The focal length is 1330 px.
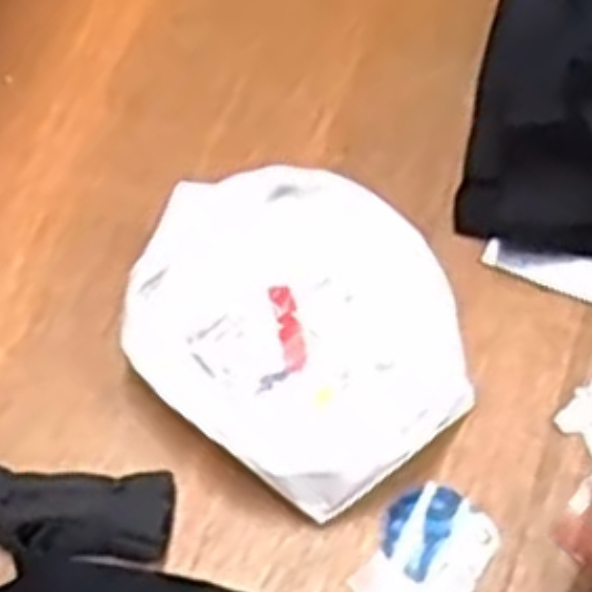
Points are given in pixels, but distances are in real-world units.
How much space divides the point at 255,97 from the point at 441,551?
12.37 inches

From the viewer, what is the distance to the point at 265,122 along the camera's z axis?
836 mm

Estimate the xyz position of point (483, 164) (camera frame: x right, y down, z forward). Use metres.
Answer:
(0.109, -0.075, 0.779)

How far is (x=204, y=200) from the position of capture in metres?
0.768

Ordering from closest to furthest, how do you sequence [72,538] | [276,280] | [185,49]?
[72,538] < [276,280] < [185,49]

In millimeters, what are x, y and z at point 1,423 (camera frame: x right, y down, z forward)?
(-165, 71, 749)

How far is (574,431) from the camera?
0.729 m

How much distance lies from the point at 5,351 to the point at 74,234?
86mm

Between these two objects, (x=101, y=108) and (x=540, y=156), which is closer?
(x=540, y=156)

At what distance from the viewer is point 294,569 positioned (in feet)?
2.312

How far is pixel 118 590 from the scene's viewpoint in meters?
0.680

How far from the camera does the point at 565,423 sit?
2.389 feet

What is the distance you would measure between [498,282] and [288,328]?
0.125 m

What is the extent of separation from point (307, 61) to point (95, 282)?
0.656 feet

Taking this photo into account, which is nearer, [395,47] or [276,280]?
[276,280]

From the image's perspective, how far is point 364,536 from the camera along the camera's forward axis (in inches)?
27.96

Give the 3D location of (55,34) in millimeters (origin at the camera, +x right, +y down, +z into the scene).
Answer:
(-152, -165, 870)

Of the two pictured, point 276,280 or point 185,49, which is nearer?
point 276,280

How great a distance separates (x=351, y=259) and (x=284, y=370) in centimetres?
7.9

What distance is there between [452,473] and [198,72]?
1.003ft

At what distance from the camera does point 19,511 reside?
0.690 m

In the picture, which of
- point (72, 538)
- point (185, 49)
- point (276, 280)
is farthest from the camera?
point (185, 49)

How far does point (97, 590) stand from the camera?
0.678 meters
